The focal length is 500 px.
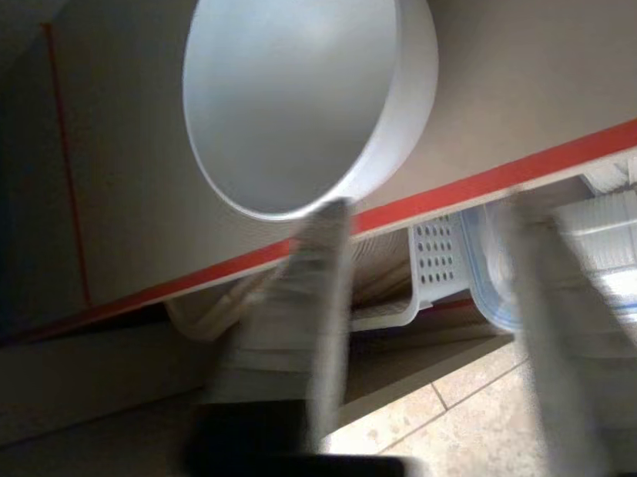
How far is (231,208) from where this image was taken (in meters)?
0.303

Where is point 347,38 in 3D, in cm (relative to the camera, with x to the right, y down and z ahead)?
(1.4, -8.9, 22.2)

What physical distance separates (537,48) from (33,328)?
504mm

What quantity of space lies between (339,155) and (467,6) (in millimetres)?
83

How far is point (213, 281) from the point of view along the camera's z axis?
321 mm

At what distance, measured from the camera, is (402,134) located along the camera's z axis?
0.170 meters

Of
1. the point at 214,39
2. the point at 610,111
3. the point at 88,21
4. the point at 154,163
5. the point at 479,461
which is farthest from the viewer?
the point at 479,461

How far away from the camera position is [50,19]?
1.598ft

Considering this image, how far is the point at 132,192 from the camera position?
37.8 cm

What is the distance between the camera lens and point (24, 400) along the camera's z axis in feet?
1.945

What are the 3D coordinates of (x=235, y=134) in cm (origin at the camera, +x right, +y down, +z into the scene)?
(-3.6, -4.6, 22.9)

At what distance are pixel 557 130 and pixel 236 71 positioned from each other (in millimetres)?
142

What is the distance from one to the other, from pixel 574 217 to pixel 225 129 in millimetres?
275

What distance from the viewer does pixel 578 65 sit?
16.7cm

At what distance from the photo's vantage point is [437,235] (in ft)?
1.718

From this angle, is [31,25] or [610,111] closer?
[610,111]

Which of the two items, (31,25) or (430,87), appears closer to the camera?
(430,87)

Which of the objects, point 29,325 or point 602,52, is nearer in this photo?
point 602,52

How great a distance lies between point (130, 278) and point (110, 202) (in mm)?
63

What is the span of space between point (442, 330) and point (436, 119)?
469 millimetres

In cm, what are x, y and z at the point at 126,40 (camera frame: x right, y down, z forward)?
(-13.8, -14.5, 38.6)

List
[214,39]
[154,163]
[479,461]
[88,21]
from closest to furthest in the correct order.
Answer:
[214,39]
[154,163]
[88,21]
[479,461]

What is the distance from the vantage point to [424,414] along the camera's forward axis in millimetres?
788
